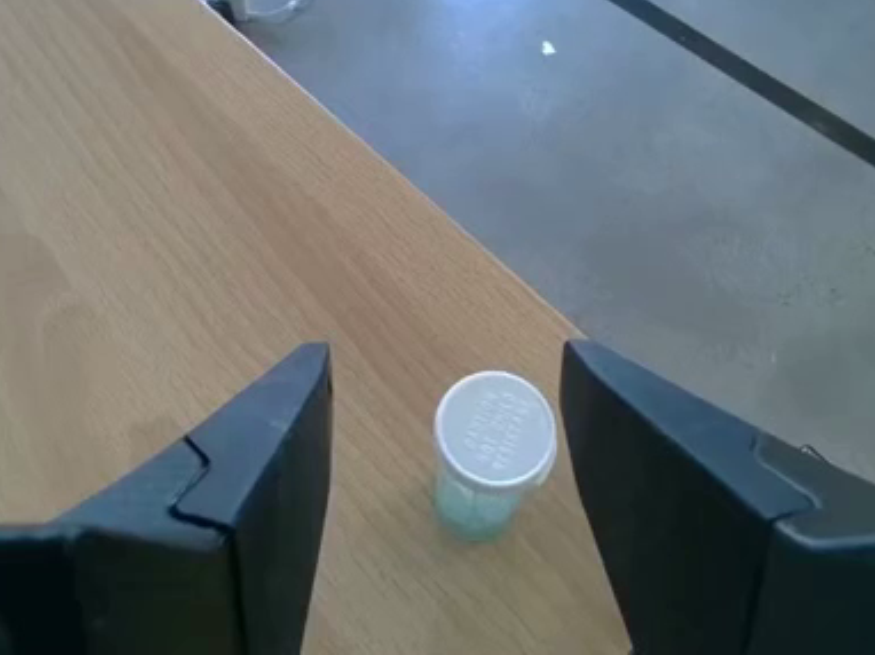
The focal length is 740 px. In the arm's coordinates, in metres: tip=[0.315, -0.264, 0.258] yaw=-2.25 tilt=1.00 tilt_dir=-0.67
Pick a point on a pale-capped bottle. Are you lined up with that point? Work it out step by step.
Pale-capped bottle: pixel (493, 450)
Where the gripper would land if lowered straight down: (434, 565)
Gap right in the image ≈ 0.011 m
Gap up in the image ≈ 0.009 m
Image right, in the arm's axes = (cos(yaw), sin(yaw)) = (cos(-2.25), sin(-2.25)) = (-0.628, -0.778)
Image up, in the arm's axes = (-sin(yaw), cos(yaw)) = (0.778, -0.628)
Move = gap right * image right + gap up * image up = 0.011 * (-0.628, -0.778) + 0.009 * (0.778, -0.628) = (0.000, -0.014) m
New position = tip + move = (0.315, -0.264) + (0.000, -0.014) = (0.315, -0.278) m
Length of the move = sqrt(0.000^2 + (-0.014)^2) = 0.014 m
Lined up (within 0.02 m)? 0.014 < 0.02, so yes
